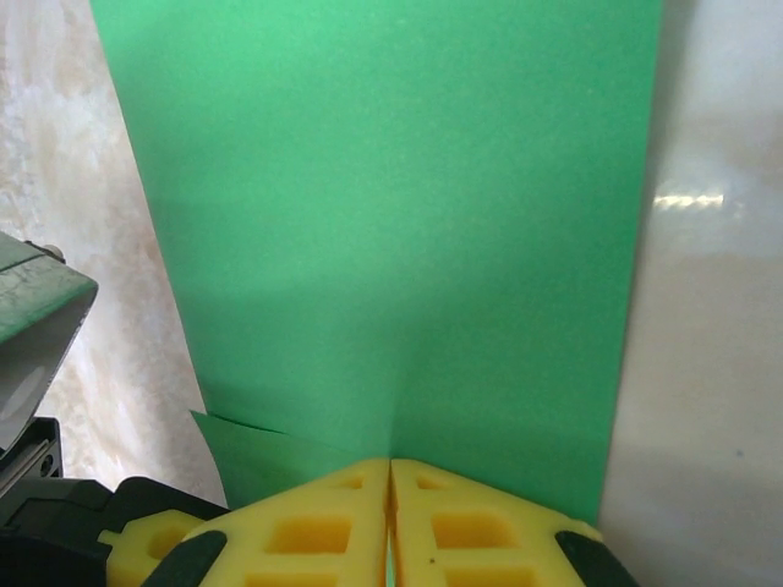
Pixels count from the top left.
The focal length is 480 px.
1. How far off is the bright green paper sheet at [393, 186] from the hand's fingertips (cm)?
about 5.6 centimetres
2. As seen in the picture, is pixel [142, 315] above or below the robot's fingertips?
above
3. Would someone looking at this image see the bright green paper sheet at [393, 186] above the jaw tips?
yes
